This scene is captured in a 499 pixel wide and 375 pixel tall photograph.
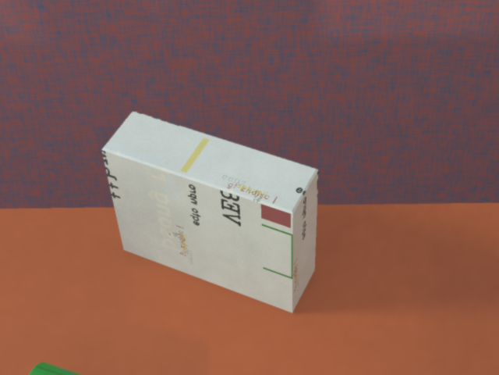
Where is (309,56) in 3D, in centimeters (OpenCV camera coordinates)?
(4.7, -10.2, 69.0)

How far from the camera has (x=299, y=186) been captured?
348 mm

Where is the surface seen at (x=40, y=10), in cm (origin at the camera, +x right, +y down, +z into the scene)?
(-15.5, -13.1, 66.1)

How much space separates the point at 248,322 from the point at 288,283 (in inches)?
1.13

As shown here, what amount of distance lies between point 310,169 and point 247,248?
0.143 ft

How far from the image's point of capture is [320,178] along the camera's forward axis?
0.794 meters

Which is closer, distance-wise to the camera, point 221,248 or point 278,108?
point 221,248

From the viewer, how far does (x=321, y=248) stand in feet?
1.357

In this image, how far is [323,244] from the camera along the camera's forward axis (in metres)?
0.415

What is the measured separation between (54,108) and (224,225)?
1.336 feet

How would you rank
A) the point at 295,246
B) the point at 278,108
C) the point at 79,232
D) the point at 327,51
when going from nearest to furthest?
the point at 295,246, the point at 79,232, the point at 327,51, the point at 278,108

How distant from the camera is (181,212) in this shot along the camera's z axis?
14.65 inches

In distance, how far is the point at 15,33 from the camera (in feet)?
2.220

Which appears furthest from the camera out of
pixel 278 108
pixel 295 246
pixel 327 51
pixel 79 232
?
pixel 278 108

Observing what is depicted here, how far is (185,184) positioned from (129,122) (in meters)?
0.041

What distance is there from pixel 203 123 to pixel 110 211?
32.1cm

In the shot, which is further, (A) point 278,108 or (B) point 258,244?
(A) point 278,108

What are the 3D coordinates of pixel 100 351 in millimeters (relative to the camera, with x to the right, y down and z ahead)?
(-64, 70, 380)

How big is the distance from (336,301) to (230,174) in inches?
3.25

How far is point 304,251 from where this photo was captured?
0.375 m

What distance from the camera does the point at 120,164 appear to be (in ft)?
1.205

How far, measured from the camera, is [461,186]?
799 millimetres
